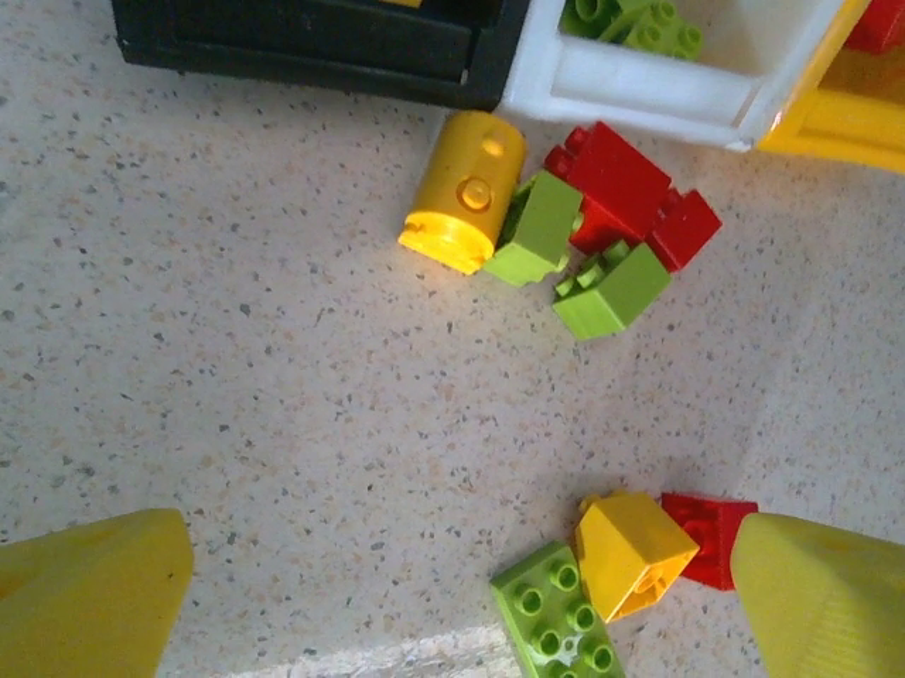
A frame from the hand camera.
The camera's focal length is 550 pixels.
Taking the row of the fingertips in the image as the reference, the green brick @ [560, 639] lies below it.
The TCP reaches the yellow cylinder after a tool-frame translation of 0.3 cm to the left, 2.3 cm up and 11.6 cm forward.
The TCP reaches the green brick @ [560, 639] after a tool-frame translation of 3.6 cm to the right, 10.8 cm down and 5.6 cm forward.
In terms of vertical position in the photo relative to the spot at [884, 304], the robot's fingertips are further down.
